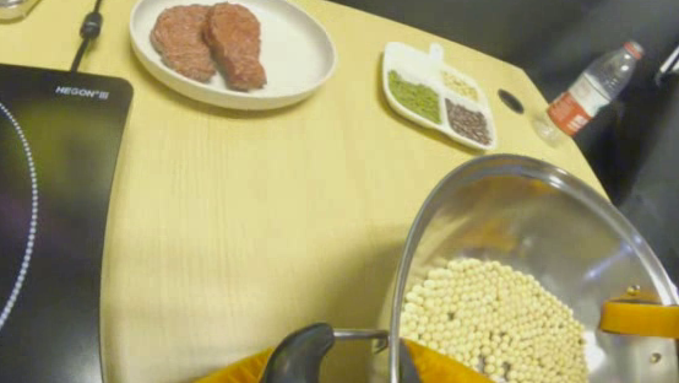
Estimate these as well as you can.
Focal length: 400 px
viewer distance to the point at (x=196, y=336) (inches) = 8.1
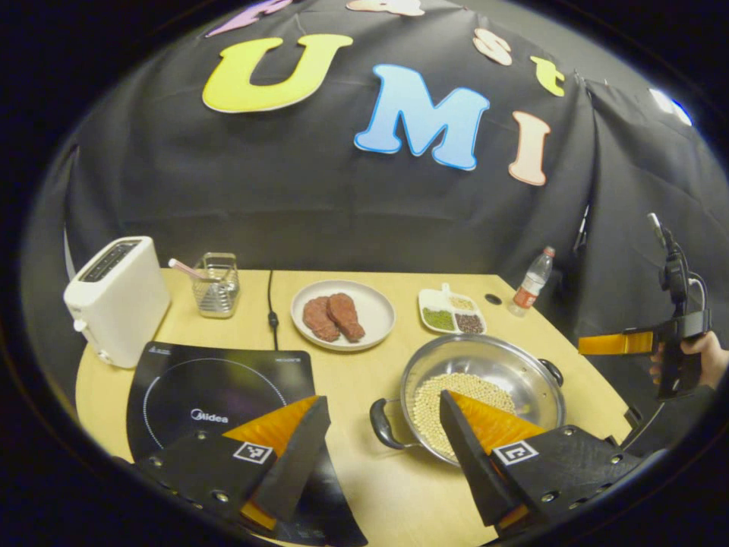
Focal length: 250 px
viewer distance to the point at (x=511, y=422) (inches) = 3.4
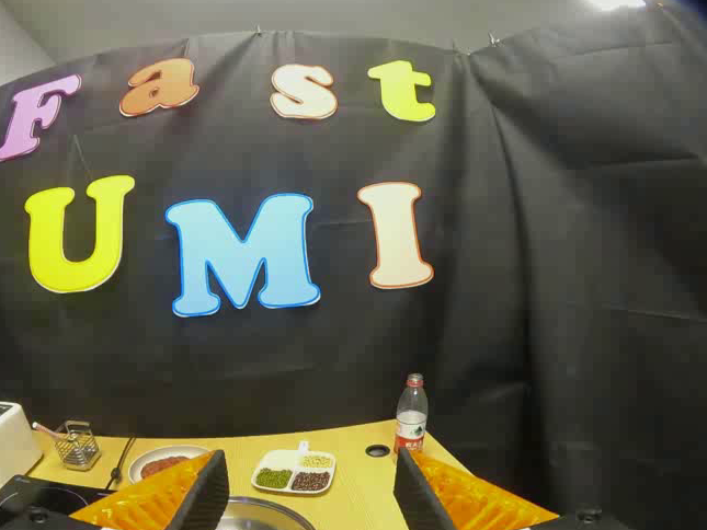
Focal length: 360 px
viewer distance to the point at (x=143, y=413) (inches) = 27.2
